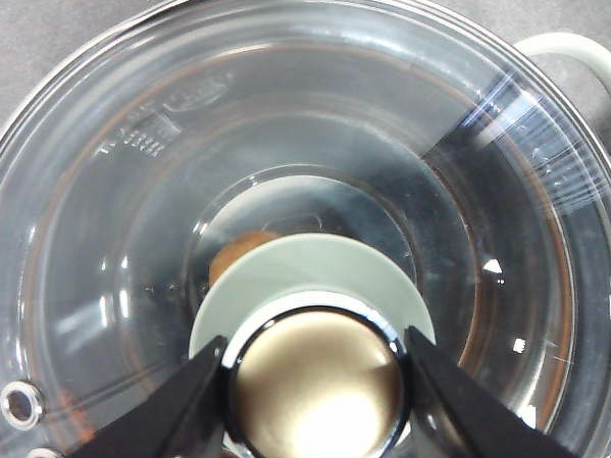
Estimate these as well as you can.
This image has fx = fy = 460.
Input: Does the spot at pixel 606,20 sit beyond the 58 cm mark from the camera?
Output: nope
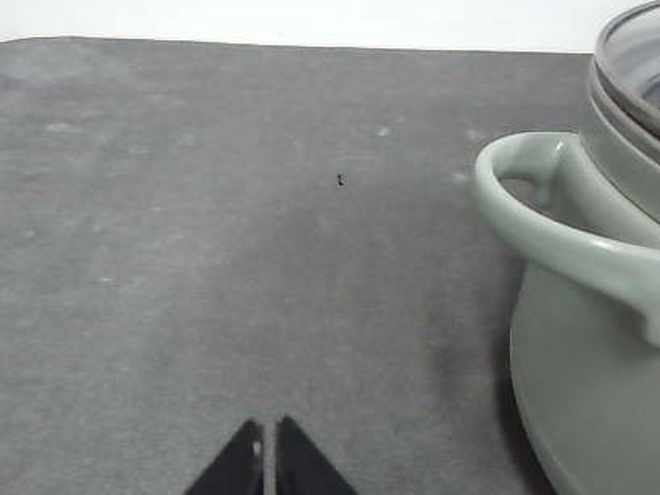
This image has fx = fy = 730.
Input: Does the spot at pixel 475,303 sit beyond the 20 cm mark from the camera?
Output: yep
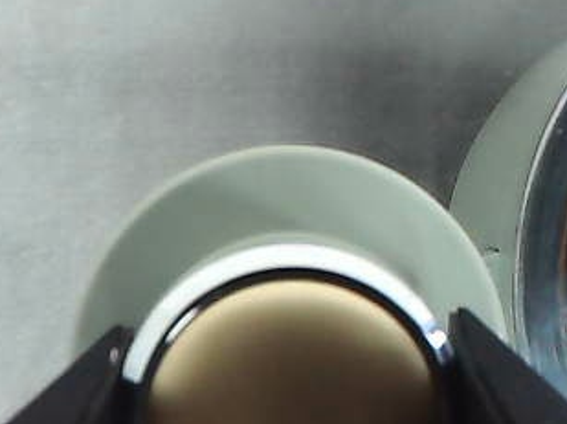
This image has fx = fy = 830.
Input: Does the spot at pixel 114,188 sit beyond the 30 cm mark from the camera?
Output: yep
